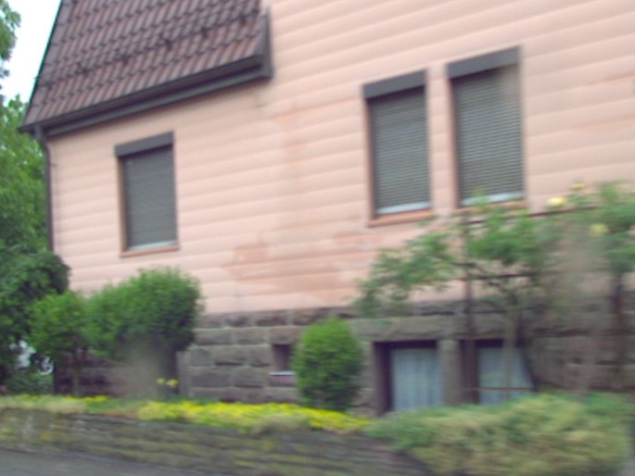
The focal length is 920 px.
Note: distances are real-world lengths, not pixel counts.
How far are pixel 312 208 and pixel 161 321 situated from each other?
2081mm

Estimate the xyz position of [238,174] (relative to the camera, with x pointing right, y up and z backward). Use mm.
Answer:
(-947, 726, -11024)

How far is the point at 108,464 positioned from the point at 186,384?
8.08 ft

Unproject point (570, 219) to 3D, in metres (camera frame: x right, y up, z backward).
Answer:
(2.01, 0.12, -7.67)

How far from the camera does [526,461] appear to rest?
6.49 metres

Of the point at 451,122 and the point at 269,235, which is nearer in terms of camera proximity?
the point at 451,122

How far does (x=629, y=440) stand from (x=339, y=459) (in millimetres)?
2289

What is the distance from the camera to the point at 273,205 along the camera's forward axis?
35.0 feet

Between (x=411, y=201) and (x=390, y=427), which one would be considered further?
(x=411, y=201)

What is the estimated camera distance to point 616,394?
6722mm

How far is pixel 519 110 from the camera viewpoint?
29.7 feet

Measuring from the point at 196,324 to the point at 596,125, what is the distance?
4397 mm

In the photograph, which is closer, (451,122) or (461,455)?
(461,455)

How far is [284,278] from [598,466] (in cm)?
495

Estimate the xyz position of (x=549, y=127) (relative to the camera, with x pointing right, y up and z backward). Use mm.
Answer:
(2086, 960, -8777)

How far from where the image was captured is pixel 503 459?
660cm

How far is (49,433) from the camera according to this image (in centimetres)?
961

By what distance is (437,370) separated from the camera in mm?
9670

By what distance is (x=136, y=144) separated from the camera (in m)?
12.1

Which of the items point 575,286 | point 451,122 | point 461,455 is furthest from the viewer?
point 451,122

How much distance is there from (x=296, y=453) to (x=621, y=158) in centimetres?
375

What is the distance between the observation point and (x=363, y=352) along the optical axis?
8.77 m

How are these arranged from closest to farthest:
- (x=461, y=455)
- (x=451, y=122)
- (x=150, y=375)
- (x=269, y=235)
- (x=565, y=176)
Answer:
(x=461, y=455)
(x=565, y=176)
(x=451, y=122)
(x=269, y=235)
(x=150, y=375)
